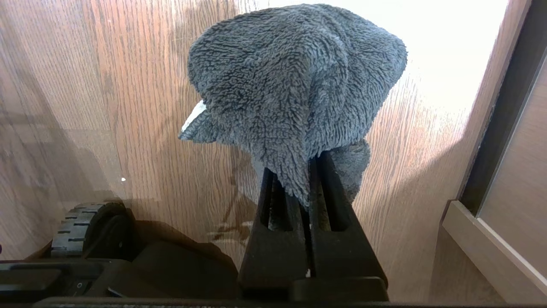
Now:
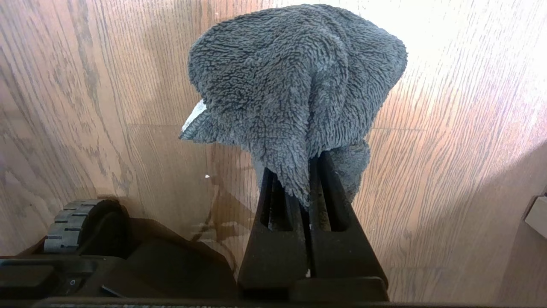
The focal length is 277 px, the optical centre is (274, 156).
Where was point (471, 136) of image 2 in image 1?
[378, 140]
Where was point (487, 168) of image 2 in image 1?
[400, 172]
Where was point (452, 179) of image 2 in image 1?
[365, 182]
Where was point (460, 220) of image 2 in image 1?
[381, 224]
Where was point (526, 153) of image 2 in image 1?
[437, 158]
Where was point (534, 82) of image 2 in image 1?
[434, 87]
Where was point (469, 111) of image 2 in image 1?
hidden
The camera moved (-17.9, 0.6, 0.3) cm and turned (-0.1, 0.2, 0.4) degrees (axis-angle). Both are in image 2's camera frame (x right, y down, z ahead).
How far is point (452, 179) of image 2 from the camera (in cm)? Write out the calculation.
Match in image 1: (365, 182)
Lens distortion: small
Without the rotation = (365, 182) rotated by (0.1, -0.2, -0.4) degrees = (364, 181)
Shift in x = 364 − 452 = -88 px
Pixels from centre = 364 − 274 = 90 px
Depth = (focal length × move right − pixels from centre × move ahead) / shift = (277 × (-17.9) − 90 × 0.3) / (-88) = (-4958.3 − 27) / (-88) = -4985.3 / (-88) = 56.7 cm
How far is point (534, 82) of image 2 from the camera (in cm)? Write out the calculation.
Match in image 1: (434, 87)
Lens distortion: small
Without the rotation = (434, 87) rotated by (0.1, -0.2, -0.4) degrees = (432, 86)
Shift in x = 432 − 534 = -102 px
Pixels from centre = 432 − 274 = 158 px
Depth = (focal length × move right − pixels from centre × move ahead) / shift = (277 × (-17.9) − 158 × 0.3) / (-102) = (-4958.3 − 47.4) / (-102) = -5005.7 / (-102) = 49.1 cm
